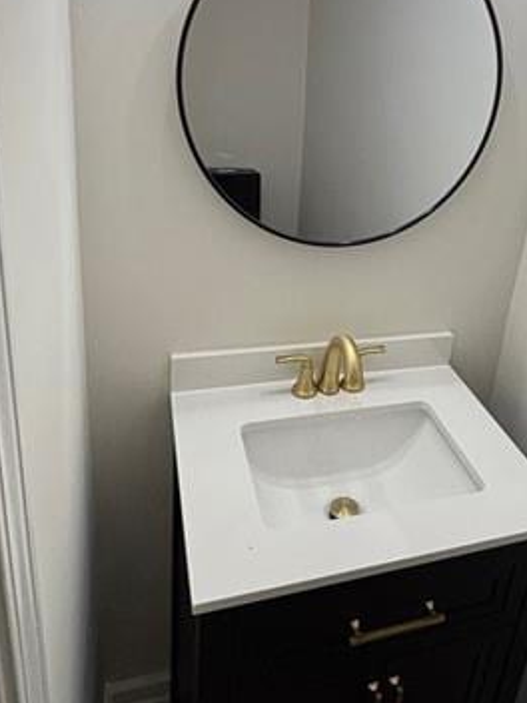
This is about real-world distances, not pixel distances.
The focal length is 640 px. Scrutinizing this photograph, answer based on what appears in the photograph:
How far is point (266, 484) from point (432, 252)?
1.81 feet

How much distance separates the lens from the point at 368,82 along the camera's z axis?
3.62 ft

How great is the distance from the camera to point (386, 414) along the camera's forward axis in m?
1.31

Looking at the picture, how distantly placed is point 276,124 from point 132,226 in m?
0.31

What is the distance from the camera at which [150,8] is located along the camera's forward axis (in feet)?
3.19

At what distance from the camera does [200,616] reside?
981 millimetres

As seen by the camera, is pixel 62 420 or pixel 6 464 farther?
pixel 62 420

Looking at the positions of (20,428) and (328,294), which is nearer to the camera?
(20,428)

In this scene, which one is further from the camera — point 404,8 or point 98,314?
point 98,314

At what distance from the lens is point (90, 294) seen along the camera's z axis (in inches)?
47.2

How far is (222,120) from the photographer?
42.5 inches

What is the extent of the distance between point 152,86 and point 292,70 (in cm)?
24

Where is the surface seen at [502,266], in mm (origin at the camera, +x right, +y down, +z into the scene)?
(522, -185, 1325)

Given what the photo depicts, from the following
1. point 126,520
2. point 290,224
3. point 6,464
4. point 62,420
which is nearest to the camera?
point 6,464

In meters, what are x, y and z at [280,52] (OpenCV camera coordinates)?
(0.03, -0.52, 1.05)

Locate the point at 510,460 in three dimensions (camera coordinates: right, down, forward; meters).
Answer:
(0.46, 0.19, 1.17)

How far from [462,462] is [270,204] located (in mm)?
597

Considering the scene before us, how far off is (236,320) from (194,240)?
19 centimetres

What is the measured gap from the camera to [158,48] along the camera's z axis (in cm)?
101

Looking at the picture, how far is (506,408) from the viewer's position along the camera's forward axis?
4.74 feet

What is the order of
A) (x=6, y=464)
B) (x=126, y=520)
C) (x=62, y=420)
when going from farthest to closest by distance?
(x=126, y=520), (x=62, y=420), (x=6, y=464)

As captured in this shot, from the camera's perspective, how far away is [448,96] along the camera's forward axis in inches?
44.0

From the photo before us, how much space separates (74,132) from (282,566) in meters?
0.73
